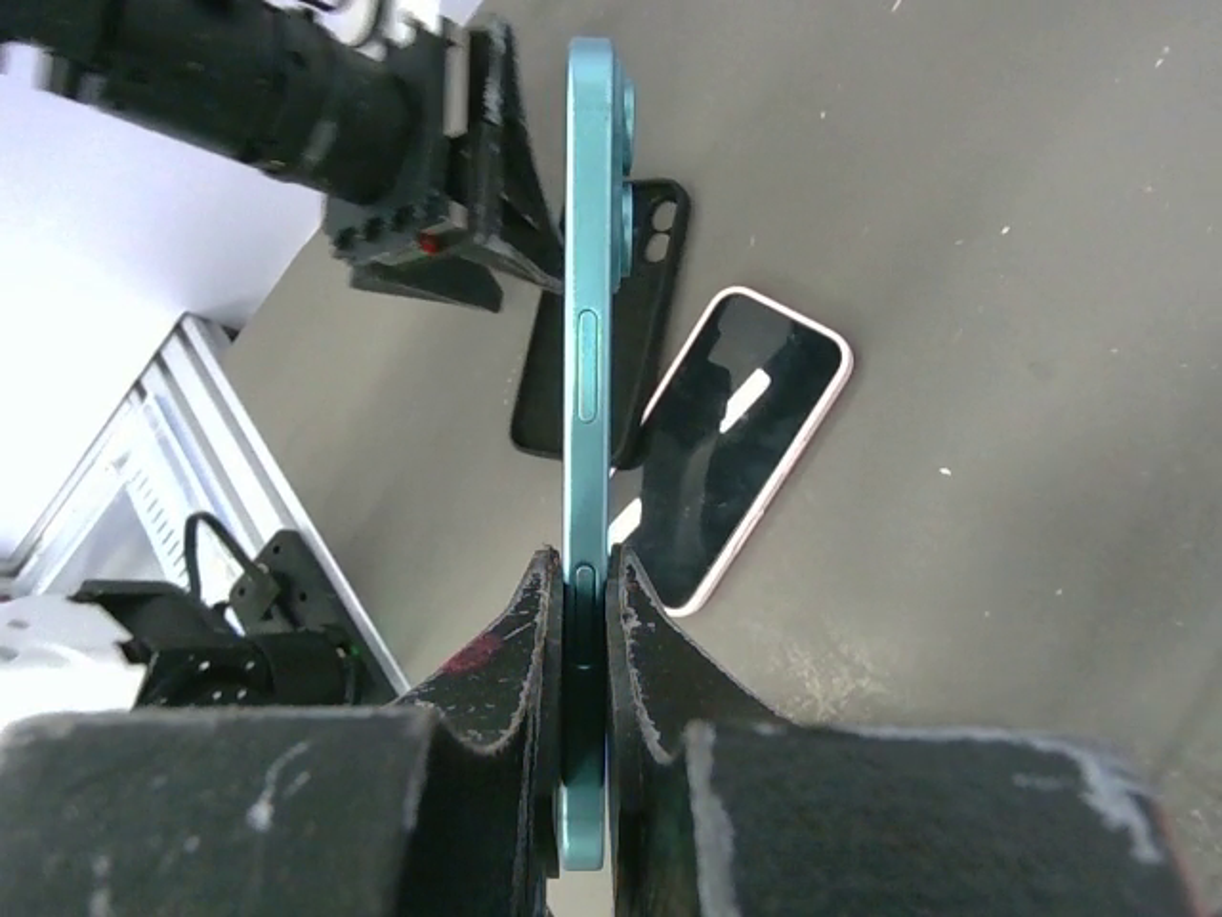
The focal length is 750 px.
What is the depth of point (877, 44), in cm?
35.3
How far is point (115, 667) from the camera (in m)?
0.30
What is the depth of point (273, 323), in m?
0.53
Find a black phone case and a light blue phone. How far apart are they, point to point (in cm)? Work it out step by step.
Black phone case: at (642, 300), depth ≈ 38.3 cm
Light blue phone: at (600, 90), depth ≈ 11.1 cm
Difference in the image plane ≈ 3.3 cm
Depth difference = 38.3 − 11.1 = 27.2 cm
Total distance = √(difference in the image plane² + depth difference²) = √(3.3² + 27.2²) = 27.4 cm
